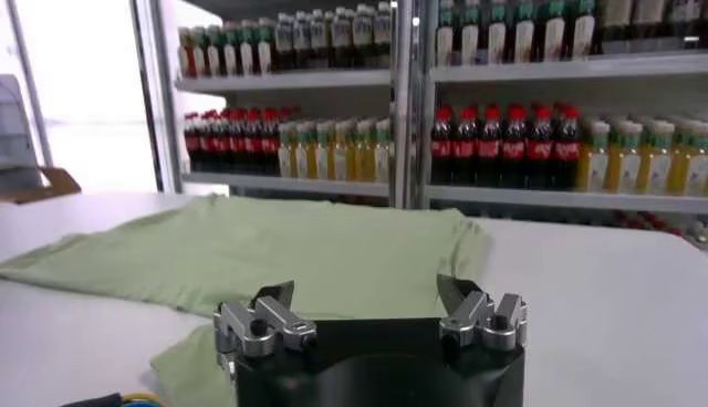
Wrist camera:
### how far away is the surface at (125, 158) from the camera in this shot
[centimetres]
roughly 228.1 centimetres

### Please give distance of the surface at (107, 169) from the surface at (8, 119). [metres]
roughly 0.654 metres

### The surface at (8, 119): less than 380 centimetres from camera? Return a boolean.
true

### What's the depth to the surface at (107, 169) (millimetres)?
roughly 2352 millimetres

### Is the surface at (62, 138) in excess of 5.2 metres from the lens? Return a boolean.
false

